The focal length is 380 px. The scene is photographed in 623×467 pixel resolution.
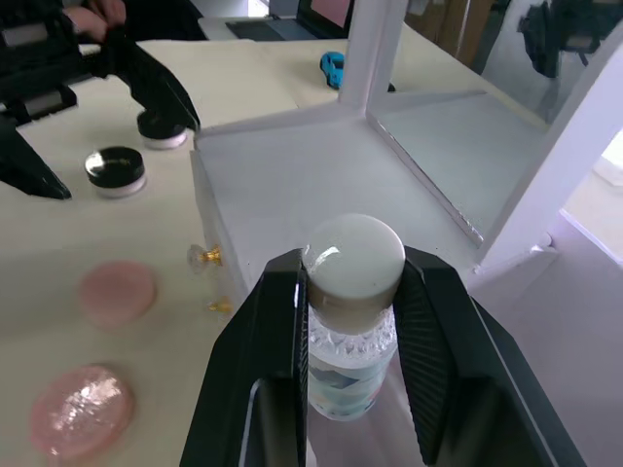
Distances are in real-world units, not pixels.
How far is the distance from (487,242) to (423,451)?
15.5 cm

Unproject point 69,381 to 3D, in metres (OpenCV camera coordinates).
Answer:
(-0.172, 0.108, 0.267)

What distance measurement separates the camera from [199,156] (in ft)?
0.94

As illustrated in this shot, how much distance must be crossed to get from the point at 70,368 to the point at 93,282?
0.08 m

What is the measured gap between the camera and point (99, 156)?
0.41 meters

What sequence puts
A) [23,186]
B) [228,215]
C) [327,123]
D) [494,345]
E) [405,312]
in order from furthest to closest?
1. [327,123]
2. [228,215]
3. [23,186]
4. [405,312]
5. [494,345]

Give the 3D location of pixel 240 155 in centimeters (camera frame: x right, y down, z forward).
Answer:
(-5.3, -5.6, 28.7)

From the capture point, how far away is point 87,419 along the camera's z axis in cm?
25.4

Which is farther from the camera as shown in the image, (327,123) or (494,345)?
(327,123)

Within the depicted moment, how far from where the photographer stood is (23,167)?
7.39 inches

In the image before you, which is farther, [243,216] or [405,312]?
[243,216]

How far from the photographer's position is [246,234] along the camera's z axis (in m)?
0.23

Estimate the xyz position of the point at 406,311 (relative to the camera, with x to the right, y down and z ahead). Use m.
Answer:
(0.020, 0.018, 0.082)

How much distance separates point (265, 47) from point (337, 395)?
2.523 feet

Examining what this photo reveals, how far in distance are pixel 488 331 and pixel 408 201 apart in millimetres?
200

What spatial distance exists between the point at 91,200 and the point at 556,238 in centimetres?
41.7

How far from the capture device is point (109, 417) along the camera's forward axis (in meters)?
0.26

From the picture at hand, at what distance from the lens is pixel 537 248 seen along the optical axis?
21.8 cm

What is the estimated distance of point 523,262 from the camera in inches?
8.53

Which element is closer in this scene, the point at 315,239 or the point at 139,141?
the point at 315,239

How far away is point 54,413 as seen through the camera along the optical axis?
0.25 meters

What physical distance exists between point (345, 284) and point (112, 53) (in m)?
0.24

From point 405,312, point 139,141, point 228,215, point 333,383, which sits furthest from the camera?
point 139,141
